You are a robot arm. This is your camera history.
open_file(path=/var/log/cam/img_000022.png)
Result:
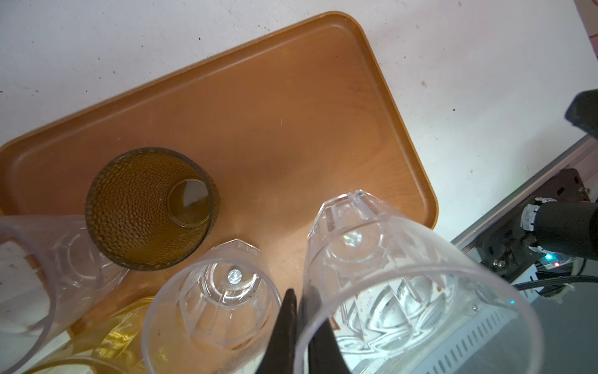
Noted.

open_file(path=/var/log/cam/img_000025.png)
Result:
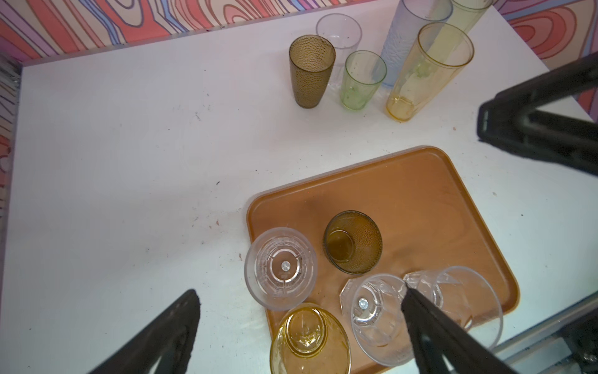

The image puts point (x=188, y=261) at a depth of 12.7 in.
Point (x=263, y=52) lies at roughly 18.4 in from the camera.
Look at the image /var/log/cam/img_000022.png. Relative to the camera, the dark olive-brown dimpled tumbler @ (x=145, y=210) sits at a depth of 6.8 in.
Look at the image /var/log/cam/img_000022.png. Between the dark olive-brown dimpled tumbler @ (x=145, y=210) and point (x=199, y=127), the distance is 3.5 in.
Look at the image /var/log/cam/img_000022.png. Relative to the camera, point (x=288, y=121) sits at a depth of 9.2 in.
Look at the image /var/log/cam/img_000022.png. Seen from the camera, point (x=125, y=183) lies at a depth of 5.8 in.
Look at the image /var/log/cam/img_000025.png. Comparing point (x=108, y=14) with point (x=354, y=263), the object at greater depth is point (x=108, y=14).
